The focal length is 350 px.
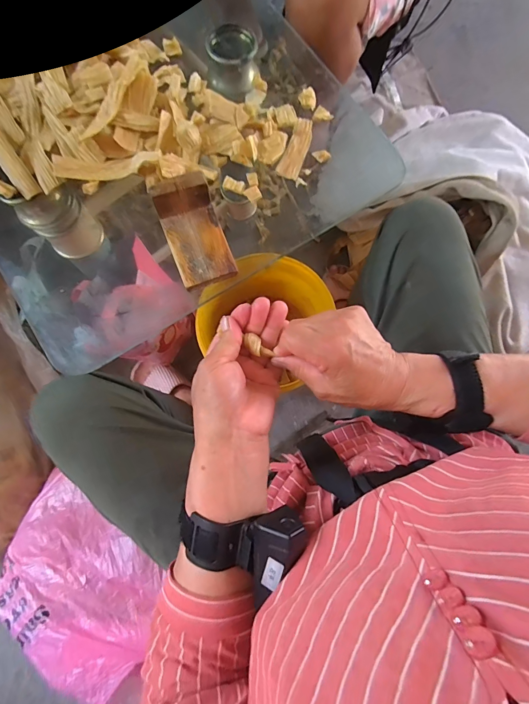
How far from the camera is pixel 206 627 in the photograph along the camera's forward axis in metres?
0.249

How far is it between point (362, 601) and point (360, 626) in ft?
0.051

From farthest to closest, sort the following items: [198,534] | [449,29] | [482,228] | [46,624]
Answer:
[449,29], [482,228], [46,624], [198,534]

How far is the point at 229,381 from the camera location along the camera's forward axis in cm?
27.6

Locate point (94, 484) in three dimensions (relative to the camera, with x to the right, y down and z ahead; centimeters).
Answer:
(-18.2, 14.2, 37.1)

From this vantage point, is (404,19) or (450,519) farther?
(404,19)

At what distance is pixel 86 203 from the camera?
51.9 centimetres

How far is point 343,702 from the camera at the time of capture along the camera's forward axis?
0.147 m

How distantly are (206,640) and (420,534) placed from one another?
0.170 m

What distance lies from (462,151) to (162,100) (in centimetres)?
63.3

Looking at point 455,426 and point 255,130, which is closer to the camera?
point 455,426

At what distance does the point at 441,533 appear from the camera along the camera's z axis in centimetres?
20.6

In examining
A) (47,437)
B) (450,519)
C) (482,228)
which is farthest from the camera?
(482,228)

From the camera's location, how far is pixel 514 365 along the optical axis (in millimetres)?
279

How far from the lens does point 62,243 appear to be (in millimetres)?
522

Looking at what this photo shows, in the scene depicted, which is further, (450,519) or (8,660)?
(8,660)

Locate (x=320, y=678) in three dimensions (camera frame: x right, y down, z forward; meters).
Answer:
(0.026, 0.152, 0.161)

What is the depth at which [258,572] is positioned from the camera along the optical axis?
0.813 feet

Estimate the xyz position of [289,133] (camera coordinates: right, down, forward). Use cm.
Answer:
(3.2, -28.1, 44.6)

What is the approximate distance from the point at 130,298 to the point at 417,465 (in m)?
0.460

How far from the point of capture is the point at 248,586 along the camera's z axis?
261 millimetres

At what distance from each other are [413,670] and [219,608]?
0.154m

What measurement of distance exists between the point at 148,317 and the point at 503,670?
594 millimetres
